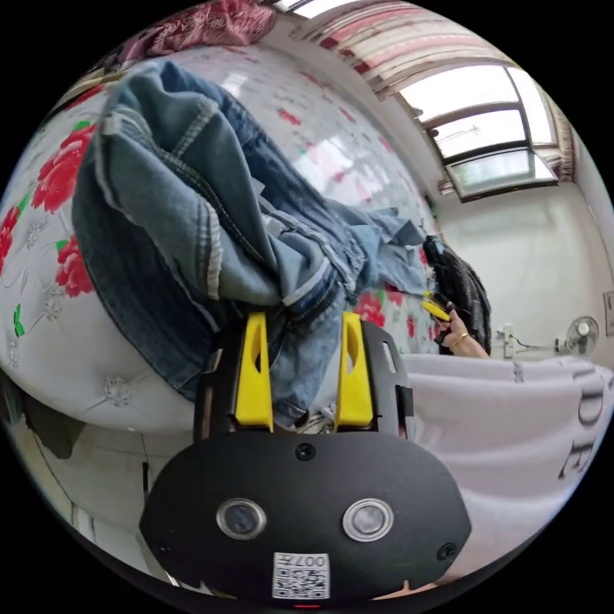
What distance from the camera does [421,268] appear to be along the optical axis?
699 mm

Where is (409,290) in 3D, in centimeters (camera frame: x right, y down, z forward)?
(31.7, -7.0, 51.8)

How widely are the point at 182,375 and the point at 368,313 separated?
0.326 m

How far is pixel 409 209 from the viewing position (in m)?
0.771

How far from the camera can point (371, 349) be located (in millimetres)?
90

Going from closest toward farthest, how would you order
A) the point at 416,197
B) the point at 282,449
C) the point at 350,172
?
the point at 282,449 < the point at 350,172 < the point at 416,197

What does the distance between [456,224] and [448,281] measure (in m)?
1.449

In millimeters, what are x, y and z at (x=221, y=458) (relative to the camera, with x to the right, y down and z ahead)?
(-28, 46, 41)

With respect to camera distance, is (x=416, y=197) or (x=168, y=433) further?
(x=416, y=197)

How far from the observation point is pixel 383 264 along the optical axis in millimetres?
402

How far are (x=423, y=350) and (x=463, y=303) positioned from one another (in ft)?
1.307

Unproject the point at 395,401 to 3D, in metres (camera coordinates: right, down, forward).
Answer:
(0.037, 0.038, 0.067)

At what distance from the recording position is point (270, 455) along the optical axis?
0.146 feet

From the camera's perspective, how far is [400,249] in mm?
510

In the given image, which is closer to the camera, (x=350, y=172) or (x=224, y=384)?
(x=224, y=384)

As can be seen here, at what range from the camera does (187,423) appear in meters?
0.126

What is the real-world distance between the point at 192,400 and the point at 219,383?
0.342 feet

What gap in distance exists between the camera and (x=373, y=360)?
3.31 inches

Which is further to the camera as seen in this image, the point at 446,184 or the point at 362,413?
the point at 446,184

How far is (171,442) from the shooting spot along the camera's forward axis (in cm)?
11.2

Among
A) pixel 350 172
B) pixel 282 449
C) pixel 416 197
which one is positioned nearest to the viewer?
pixel 282 449

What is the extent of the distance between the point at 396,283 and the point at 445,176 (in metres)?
2.002

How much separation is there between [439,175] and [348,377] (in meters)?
2.328
